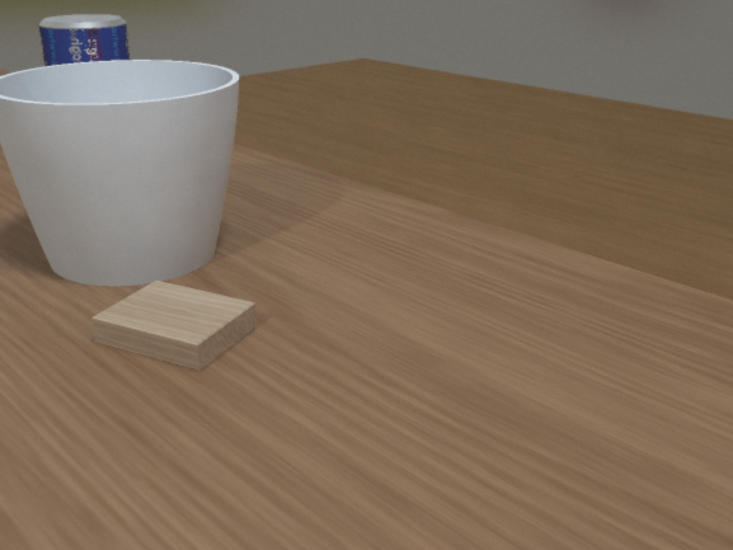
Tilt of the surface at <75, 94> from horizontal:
82 deg
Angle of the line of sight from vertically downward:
67 deg
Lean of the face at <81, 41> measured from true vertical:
0 deg
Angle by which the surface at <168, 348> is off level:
90 deg
